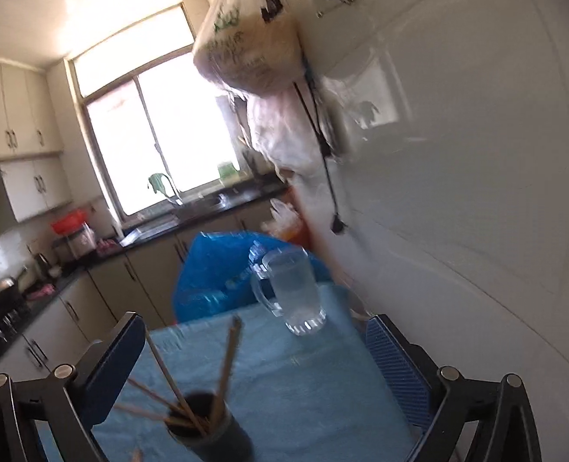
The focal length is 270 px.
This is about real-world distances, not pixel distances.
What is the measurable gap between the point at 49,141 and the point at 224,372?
2.309 m

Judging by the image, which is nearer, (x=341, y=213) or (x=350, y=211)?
(x=350, y=211)

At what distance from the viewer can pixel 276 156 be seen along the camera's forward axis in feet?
2.175

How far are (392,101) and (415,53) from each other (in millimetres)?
87

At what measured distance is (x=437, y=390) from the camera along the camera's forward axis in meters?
0.058

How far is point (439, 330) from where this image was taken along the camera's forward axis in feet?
1.121

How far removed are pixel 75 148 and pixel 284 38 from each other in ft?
7.001

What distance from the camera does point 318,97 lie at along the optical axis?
0.513 metres

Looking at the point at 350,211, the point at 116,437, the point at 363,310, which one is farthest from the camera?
the point at 363,310

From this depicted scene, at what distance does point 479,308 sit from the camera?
0.241 meters

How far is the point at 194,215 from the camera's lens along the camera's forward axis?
1568 mm

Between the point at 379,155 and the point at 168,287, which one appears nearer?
the point at 379,155

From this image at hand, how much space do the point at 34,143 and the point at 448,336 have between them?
2.386 metres

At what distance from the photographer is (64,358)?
91.6cm

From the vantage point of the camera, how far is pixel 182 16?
1.580 meters

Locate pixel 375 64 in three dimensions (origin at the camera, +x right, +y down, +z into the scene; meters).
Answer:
(0.124, -0.213, 0.281)

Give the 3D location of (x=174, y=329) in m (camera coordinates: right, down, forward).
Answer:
(-0.271, 0.249, 0.596)

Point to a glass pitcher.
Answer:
(295, 293)
